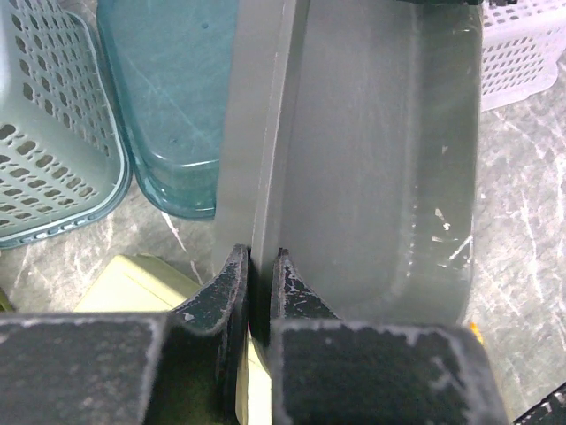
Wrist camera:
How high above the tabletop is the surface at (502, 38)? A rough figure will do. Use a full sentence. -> Relative to the tabletop, the height of the surface at (502, 38) is 7 cm.
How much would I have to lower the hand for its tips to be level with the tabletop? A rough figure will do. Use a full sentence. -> The tool tip's height over the tabletop is 24 cm.
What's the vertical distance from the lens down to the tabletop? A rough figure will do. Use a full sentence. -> The lens's height over the tabletop is 39 cm.
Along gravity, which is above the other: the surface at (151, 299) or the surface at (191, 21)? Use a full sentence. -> The one that's higher is the surface at (151, 299).
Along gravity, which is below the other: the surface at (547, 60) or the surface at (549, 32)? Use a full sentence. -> The one that's lower is the surface at (547, 60).
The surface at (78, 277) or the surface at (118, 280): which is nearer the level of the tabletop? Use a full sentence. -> The one that's lower is the surface at (78, 277).
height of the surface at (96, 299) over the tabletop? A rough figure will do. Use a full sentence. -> Measured up from the tabletop, the surface at (96, 299) is at 9 cm.
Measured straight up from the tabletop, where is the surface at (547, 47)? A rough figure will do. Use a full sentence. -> Measured up from the tabletop, the surface at (547, 47) is at 4 cm.
